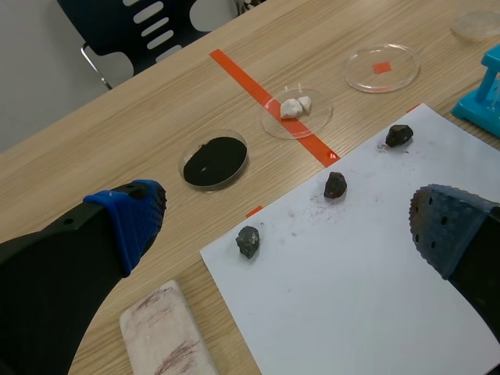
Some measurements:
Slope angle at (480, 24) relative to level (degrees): 1
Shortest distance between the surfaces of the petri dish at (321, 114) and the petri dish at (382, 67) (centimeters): 3.7
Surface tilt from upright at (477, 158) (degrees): 90
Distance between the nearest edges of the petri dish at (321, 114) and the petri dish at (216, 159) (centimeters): 3.1
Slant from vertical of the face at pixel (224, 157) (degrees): 88
